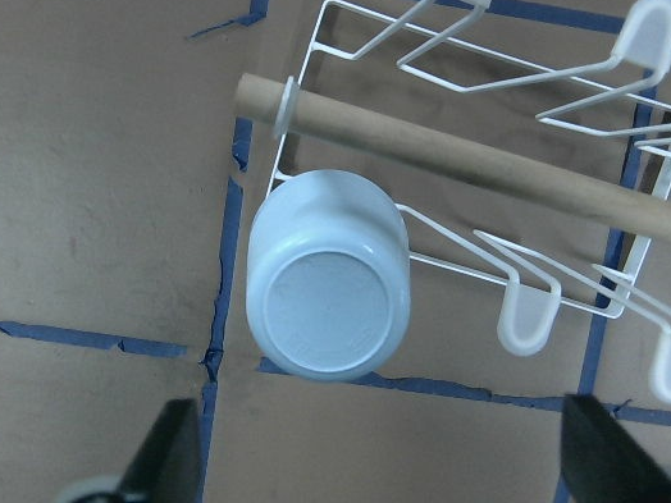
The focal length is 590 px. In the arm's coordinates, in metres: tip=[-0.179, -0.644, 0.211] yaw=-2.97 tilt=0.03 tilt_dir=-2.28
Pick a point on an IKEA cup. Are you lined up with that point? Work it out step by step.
IKEA cup: pixel (328, 292)
Spot straight below the gripper: (365, 356)
Error right in the picture ≈ -0.012 m
Error up in the picture ≈ 0.023 m
Picture right, in the arm's axes = (cos(yaw), sin(yaw)) = (cos(-2.97), sin(-2.97)) = (-0.985, -0.171)
Picture up, in the arm's axes = (-sin(yaw), cos(yaw)) = (0.171, -0.985)
Move = error right × picture right + error up × picture up = -0.012 × (-0.985, -0.171) + 0.023 × (0.171, -0.985) = (0.016, -0.021) m
Target = tip + move = (-0.179, -0.644) + (0.016, -0.021) = (-0.163, -0.665) m
Length of the move = √(0.016² + (-0.021)²) = 0.026 m
Lined up (within 0.02 m)? 0.026 ≥ 0.02, so no
